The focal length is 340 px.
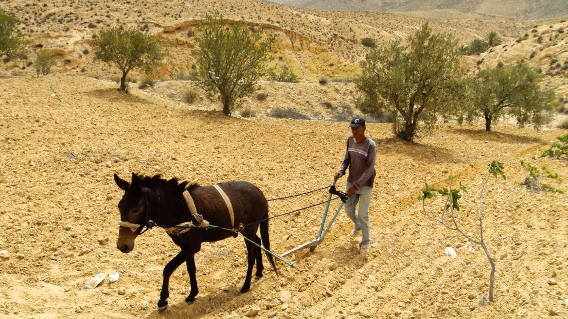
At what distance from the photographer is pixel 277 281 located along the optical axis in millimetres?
4711

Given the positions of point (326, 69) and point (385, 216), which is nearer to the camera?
point (385, 216)

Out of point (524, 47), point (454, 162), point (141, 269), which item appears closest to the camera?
point (141, 269)

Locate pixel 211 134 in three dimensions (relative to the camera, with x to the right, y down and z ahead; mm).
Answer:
(-2722, -937, 12625)

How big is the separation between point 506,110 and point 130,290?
21.3 m

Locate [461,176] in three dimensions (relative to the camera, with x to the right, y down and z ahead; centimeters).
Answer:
(471, 44, 891)

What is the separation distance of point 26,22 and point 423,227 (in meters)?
47.1

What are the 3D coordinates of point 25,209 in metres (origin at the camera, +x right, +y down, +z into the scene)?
(-4.48, 0.87, 5.84)

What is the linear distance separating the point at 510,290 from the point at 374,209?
3.69 meters

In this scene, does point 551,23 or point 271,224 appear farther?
point 551,23

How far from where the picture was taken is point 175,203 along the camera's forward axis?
12.8 ft

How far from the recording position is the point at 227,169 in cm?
906

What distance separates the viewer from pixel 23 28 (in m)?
35.7

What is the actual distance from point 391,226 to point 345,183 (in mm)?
3021

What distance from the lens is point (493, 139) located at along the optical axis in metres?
15.7

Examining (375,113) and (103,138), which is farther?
(375,113)

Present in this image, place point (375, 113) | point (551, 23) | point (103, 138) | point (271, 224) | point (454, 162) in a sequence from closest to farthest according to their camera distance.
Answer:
point (271, 224) → point (103, 138) → point (454, 162) → point (375, 113) → point (551, 23)

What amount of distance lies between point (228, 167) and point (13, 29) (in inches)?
943

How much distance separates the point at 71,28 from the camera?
120 feet

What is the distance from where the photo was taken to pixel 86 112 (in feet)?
39.2

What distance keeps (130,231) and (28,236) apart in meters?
2.89

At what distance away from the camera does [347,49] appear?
169 ft

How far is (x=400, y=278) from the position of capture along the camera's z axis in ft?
14.5
